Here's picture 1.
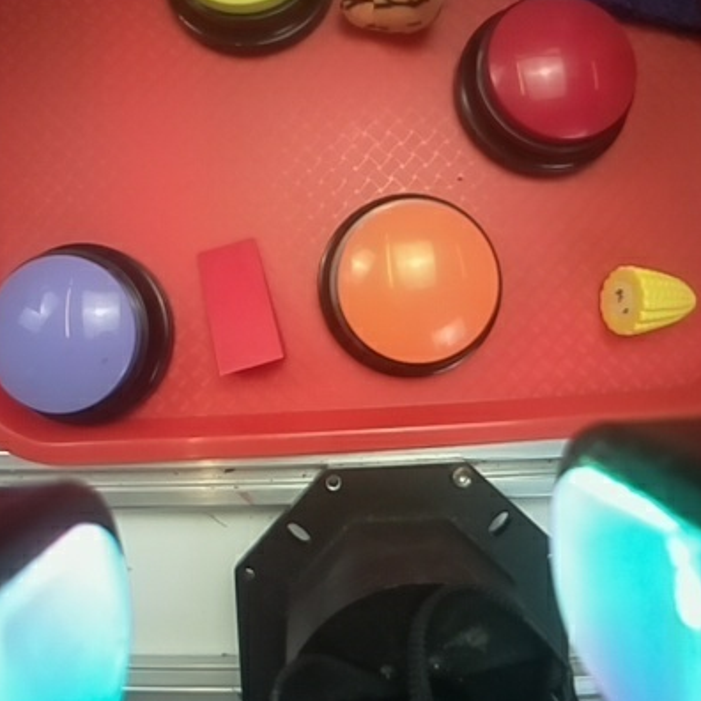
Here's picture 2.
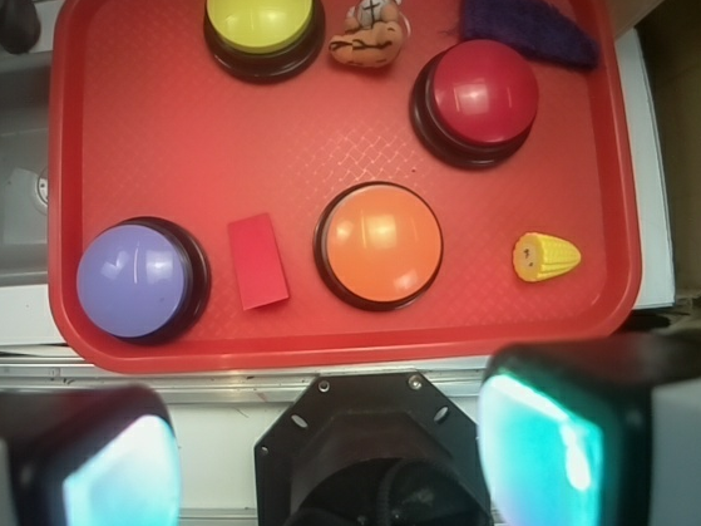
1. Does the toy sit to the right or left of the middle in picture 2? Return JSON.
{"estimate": "right"}
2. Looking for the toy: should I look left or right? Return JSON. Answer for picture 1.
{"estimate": "right"}
